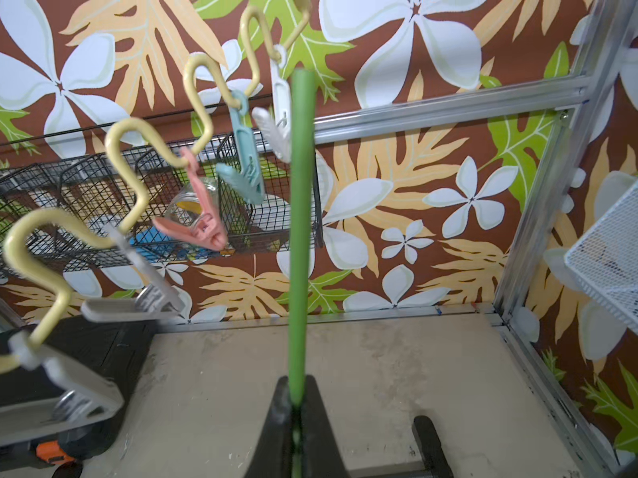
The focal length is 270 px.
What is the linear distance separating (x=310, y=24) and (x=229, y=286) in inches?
18.66

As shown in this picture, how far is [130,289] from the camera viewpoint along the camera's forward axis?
58.8 centimetres

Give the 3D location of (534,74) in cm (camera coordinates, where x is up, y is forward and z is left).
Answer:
(20.7, 39.0, -28.7)

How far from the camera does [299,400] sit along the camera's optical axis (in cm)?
7.9

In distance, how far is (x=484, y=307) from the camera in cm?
61.3

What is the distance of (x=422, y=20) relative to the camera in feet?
1.145

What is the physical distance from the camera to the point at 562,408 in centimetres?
46.5

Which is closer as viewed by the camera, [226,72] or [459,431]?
[226,72]

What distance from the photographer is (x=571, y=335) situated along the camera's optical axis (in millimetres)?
480

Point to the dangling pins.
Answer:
(244, 166)

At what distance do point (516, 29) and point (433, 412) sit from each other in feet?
1.684

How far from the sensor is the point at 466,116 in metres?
0.385

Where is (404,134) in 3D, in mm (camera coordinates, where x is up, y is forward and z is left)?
(149, 424, -129)

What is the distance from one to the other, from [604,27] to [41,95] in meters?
0.753

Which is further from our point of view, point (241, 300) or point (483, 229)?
point (241, 300)

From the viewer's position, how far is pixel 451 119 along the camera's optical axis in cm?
38.7

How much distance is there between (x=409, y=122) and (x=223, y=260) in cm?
41.2

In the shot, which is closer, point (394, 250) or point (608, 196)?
point (608, 196)
